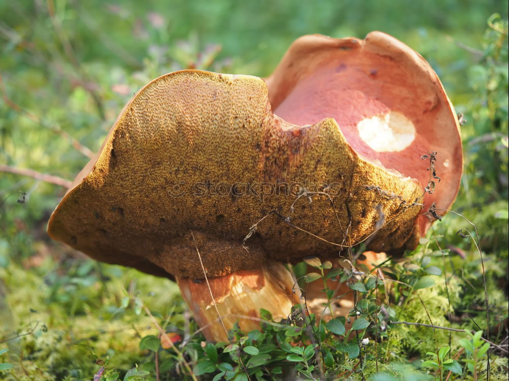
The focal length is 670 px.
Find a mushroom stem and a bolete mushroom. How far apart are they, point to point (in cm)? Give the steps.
Mushroom stem: at (239, 299), depth ≈ 27.9 cm
Bolete mushroom: at (264, 172), depth ≈ 24.6 cm
Offset across the image ≈ 5.3 cm
Depth offset = 27.9 - 24.6 = 3.3 cm
Straight-line distance = √(offset across the image² + depth offset²) = √(5.3² + 3.3²) = 6.2 cm
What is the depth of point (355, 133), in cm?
27.0
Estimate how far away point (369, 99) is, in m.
0.28
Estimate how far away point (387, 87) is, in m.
0.28
